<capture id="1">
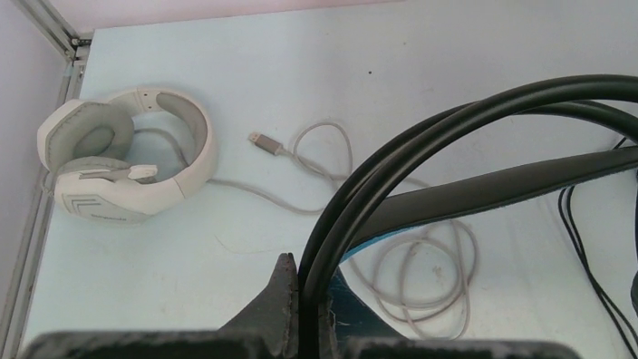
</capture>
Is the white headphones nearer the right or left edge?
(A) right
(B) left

B

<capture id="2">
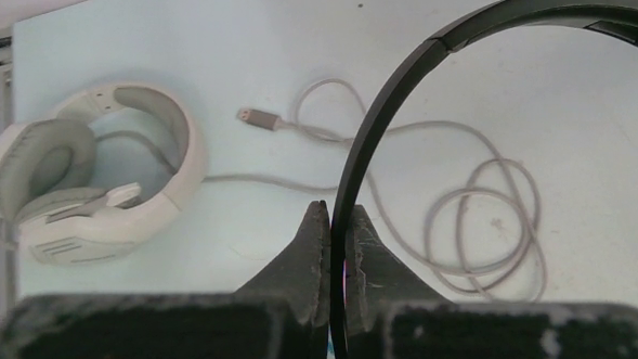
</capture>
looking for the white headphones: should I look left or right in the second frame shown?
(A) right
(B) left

B

